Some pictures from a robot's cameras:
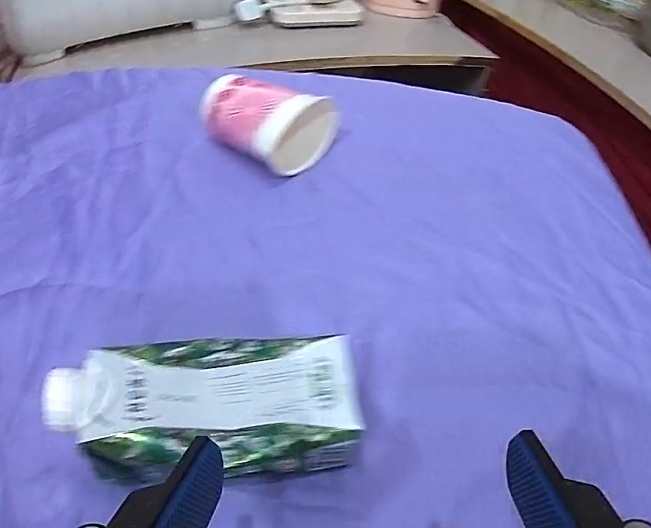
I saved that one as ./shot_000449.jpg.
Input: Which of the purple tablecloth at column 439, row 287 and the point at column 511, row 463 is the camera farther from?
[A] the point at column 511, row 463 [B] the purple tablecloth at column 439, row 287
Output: [B] the purple tablecloth at column 439, row 287
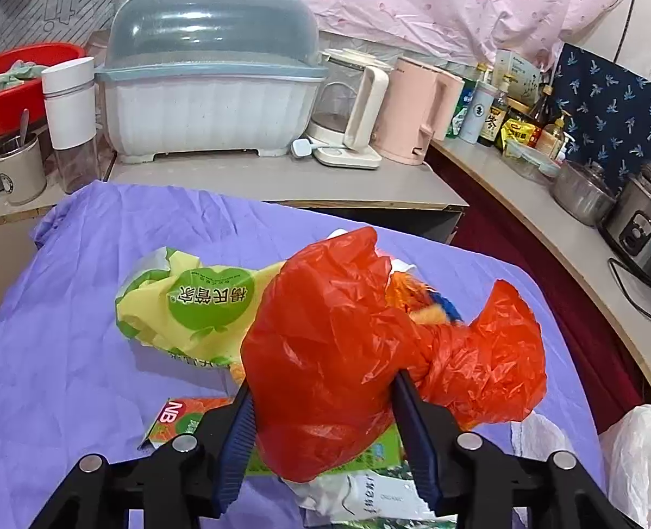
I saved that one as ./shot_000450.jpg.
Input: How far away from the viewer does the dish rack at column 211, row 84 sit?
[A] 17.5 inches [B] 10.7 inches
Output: [A] 17.5 inches
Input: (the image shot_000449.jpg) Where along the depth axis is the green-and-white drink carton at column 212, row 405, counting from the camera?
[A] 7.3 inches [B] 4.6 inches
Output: [A] 7.3 inches
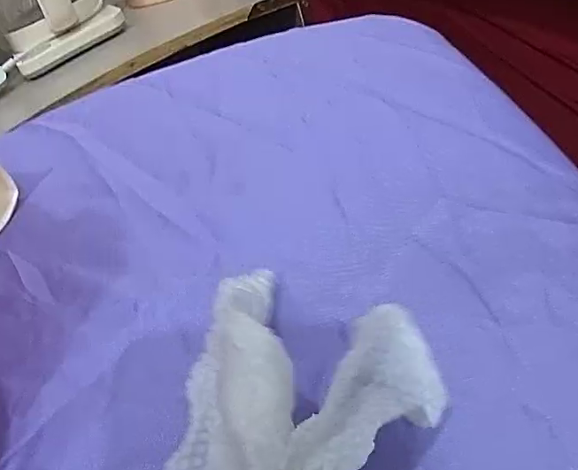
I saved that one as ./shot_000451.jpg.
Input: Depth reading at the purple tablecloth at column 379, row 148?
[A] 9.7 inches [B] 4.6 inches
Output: [A] 9.7 inches
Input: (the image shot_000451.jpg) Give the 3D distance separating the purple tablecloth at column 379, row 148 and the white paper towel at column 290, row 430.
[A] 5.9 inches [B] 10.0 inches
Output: [A] 5.9 inches
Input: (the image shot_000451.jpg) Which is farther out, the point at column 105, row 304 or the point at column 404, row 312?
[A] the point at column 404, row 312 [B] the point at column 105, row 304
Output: [B] the point at column 105, row 304
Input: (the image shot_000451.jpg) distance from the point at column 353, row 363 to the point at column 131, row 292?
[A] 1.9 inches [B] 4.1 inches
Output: [B] 4.1 inches
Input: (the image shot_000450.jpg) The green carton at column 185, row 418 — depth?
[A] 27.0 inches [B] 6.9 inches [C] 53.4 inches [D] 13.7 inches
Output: [B] 6.9 inches
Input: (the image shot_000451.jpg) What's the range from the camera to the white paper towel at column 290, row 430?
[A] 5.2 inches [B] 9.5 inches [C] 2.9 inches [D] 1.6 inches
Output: [A] 5.2 inches
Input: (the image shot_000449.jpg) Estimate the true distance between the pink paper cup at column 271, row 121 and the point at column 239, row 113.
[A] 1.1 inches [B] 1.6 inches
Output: [A] 1.1 inches
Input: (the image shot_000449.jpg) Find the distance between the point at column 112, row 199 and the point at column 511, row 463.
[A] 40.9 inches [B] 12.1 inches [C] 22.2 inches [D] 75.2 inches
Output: [B] 12.1 inches
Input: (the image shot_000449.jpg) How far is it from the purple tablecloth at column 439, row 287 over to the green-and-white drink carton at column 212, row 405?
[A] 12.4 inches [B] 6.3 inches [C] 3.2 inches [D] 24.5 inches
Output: [B] 6.3 inches
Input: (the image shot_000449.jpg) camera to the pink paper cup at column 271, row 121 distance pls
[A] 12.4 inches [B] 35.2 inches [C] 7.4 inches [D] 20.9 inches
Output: [A] 12.4 inches
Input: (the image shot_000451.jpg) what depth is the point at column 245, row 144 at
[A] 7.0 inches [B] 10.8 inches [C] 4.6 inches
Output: [B] 10.8 inches
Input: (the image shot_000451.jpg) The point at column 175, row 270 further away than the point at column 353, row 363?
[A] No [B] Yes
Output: [B] Yes
